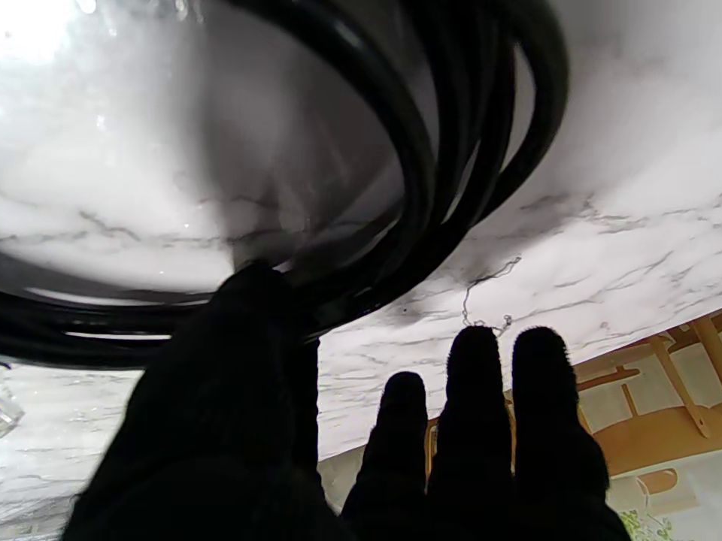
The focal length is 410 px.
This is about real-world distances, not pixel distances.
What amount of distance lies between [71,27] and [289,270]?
2.90 inches

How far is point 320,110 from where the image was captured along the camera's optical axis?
80 mm

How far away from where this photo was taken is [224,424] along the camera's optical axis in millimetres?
57

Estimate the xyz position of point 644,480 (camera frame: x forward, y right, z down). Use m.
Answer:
(0.454, 0.333, 0.246)

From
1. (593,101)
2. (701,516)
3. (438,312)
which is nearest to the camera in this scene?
(593,101)

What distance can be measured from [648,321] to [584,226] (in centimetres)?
20.5

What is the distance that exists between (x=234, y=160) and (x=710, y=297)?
0.33 m

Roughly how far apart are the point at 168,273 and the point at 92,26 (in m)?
0.07

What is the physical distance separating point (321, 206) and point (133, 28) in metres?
0.05

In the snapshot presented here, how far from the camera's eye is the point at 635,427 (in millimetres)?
484

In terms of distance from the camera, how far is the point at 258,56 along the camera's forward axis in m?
0.07

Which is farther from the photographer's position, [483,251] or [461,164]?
[483,251]

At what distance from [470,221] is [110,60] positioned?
7.6cm

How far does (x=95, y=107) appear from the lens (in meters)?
0.07

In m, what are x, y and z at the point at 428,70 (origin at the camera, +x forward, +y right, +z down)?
(0.075, 0.012, -0.036)

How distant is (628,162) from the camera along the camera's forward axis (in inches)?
4.58

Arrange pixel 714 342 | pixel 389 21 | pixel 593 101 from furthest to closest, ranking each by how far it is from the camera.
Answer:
pixel 714 342, pixel 593 101, pixel 389 21

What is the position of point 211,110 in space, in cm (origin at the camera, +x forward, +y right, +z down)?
(7.6, -2.7, -2.8)

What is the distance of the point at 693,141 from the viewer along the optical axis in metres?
0.11

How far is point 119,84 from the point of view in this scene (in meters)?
0.07

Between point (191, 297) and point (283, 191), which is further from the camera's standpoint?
point (191, 297)

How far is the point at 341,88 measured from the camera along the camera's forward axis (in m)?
0.08

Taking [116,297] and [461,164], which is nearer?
[461,164]
